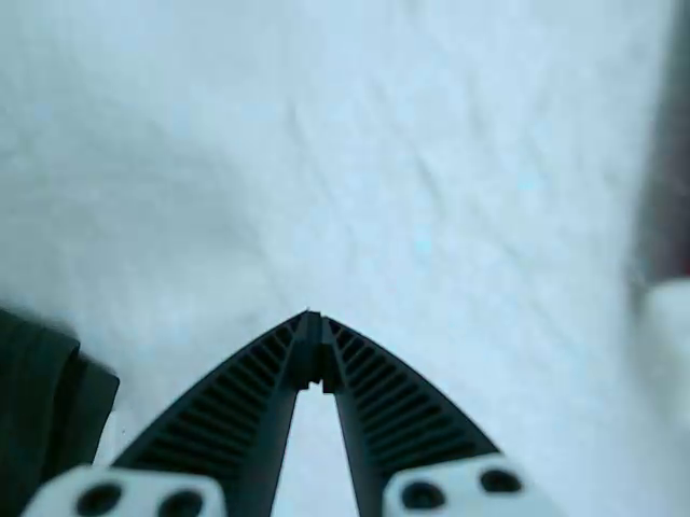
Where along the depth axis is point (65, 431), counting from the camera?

approx. 16.2 cm

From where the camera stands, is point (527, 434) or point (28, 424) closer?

point (28, 424)

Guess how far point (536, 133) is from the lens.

approx. 14.8 cm

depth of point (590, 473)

approx. 18.9 cm

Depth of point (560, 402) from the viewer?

approx. 17.9 cm

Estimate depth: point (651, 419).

approx. 18.1 cm

